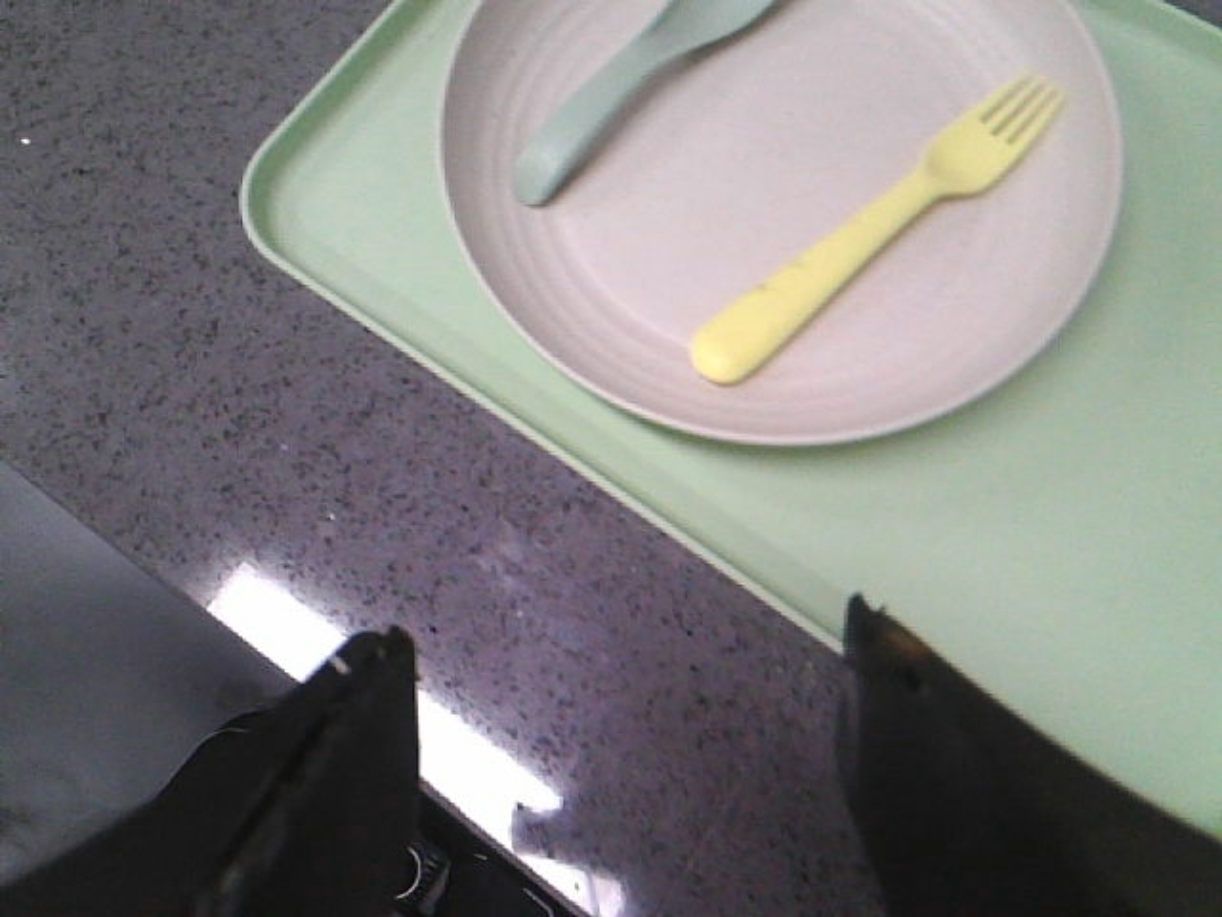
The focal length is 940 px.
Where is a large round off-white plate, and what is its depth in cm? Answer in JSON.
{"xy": [760, 142], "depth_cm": 34.3}
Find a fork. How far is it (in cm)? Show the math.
Pixel: (982, 144)
Endpoints: (703, 373), (1055, 86)
Size in pixels = √((1055 − 703)² + (373 − 86)²) = 454 px
True size ≈ 16.0 cm
Distance from the camera = focal length × true size / size in pixels = 940 × 16.0 / 454 = 33.1 cm
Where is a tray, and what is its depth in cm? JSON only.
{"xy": [1037, 530], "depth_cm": 29.8}
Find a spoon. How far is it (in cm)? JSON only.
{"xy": [646, 58], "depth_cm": 34.0}
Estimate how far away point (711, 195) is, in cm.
33.7
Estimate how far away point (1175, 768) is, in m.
0.273
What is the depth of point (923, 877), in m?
0.091
